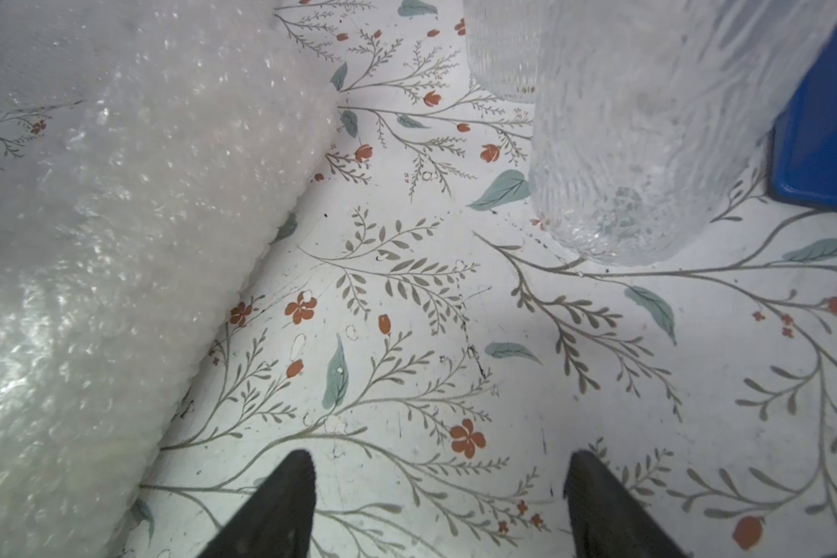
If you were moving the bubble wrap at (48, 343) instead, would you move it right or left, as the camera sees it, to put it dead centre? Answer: right
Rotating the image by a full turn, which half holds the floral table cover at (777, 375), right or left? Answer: right
